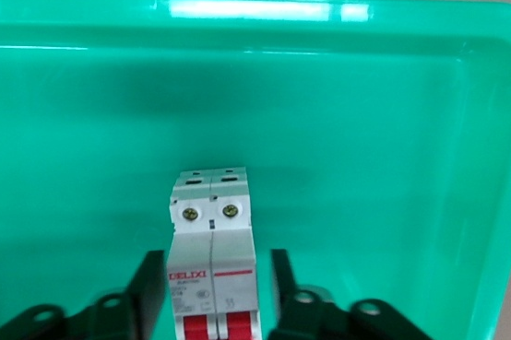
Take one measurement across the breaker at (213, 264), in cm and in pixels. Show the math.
True size ≈ 3.5 cm
Edges: (166, 268), (256, 261)
Apparent size = √((256 − 166)² + (268 − 261)²) = 90 px
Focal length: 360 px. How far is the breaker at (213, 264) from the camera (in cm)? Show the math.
Depth = focal length × true size ÷ apparent size = 360 × 3.5 ÷ 90 = 14.0 cm
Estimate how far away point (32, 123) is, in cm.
18.6
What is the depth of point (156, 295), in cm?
14.3
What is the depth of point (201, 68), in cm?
18.1
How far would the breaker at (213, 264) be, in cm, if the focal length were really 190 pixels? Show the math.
Depth = focal length × true size ÷ apparent size = 190 × 3.5 ÷ 90 = 7.4 cm
